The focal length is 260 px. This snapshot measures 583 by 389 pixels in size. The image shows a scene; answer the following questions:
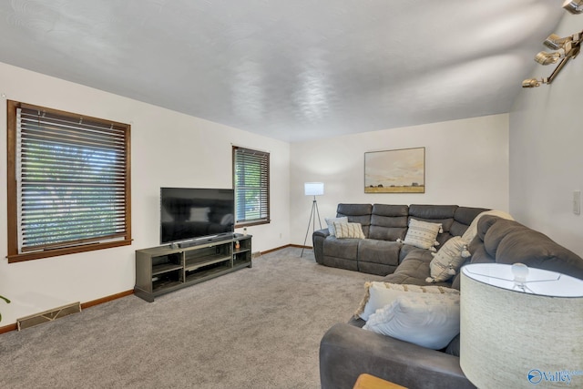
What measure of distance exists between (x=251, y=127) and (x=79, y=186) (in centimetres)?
265

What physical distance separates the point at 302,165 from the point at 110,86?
385 cm

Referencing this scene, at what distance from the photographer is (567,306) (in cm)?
57

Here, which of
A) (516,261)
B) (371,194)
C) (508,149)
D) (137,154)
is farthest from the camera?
(371,194)

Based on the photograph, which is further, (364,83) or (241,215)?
(241,215)

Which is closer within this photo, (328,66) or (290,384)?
(290,384)

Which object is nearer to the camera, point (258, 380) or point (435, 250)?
point (258, 380)

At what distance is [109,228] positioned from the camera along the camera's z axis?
10.2 ft

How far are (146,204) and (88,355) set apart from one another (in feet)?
5.96

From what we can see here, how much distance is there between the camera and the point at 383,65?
2420mm

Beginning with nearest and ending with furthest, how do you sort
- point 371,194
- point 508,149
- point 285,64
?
point 285,64
point 508,149
point 371,194

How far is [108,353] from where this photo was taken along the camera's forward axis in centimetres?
209

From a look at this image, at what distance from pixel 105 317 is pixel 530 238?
350 centimetres

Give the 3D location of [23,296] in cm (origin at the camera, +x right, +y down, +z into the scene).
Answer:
(-254, 97, 250)

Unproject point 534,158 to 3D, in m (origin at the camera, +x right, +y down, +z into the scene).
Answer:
(2.32, -0.34, 2.52)

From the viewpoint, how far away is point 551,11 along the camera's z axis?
5.57 feet

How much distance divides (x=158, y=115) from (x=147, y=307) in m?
2.42

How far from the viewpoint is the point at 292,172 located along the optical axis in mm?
6121

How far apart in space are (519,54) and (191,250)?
409cm

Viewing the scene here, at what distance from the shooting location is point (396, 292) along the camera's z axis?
1372mm

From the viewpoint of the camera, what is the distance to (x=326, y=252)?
447 cm

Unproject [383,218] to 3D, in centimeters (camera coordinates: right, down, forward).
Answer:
(165, 42, 472)

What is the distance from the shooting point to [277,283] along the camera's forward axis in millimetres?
3654
